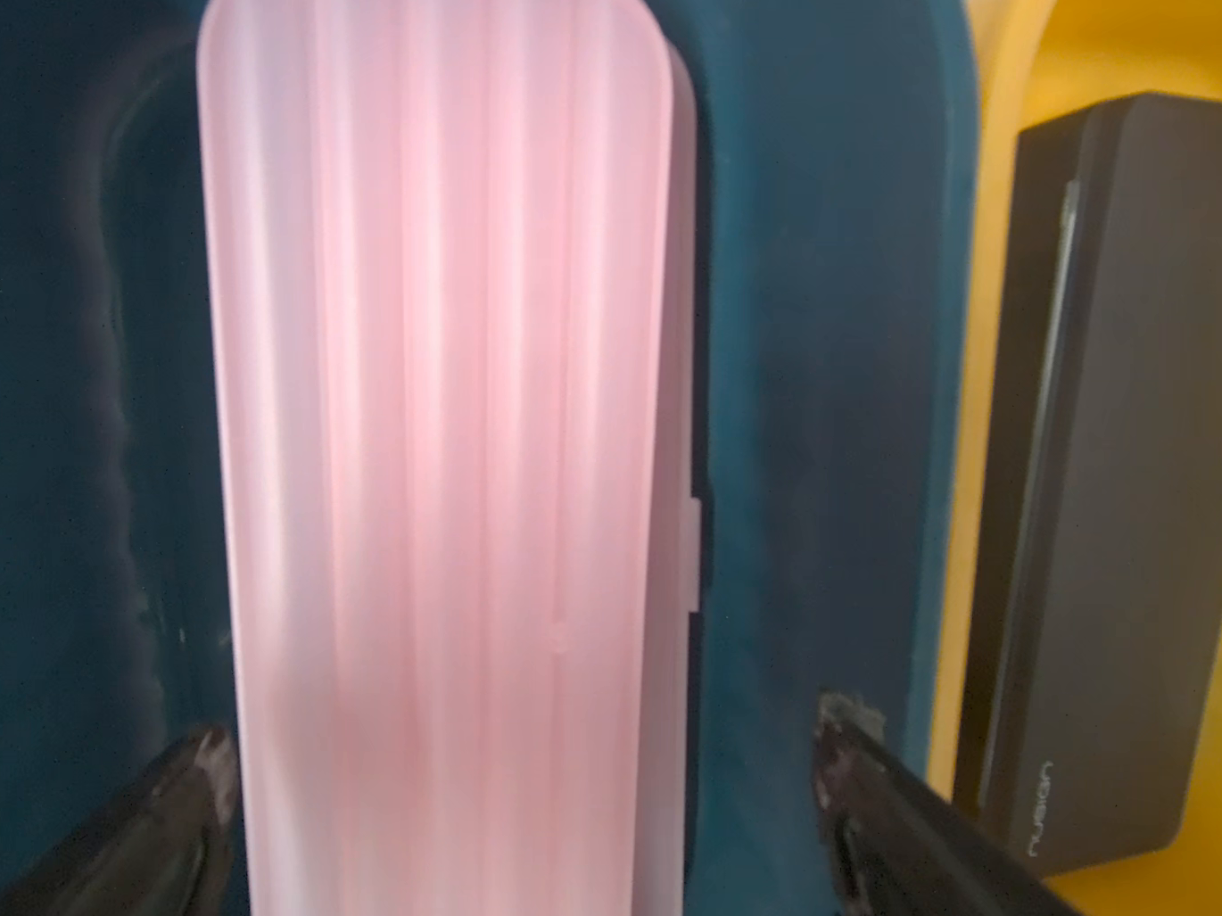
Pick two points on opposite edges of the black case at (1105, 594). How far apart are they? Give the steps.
Real span ≈ 19.7 cm
Opposite edges: (1066, 872), (1177, 96)
Span in pixels = √((1177 − 1066)² + (872 − 96)²) = 784 px
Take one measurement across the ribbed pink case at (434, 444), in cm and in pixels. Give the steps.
Real span ≈ 9.5 cm
Opposite edges: (221, 447), (692, 442)
Span in pixels = √((692 − 221)² + (447 − 442)²) = 471 px
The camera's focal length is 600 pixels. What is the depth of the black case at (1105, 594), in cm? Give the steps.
Distance from the camera = focal length × real span / span in pixels = 600 × 19.7 / 784 = 15.1 cm
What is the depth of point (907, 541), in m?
0.104
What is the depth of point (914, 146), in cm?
9.7
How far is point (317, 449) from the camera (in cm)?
10.0
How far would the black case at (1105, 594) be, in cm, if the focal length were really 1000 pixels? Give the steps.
Distance from the camera = focal length × real span / span in pixels = 1000 × 19.7 / 784 = 25.1 cm
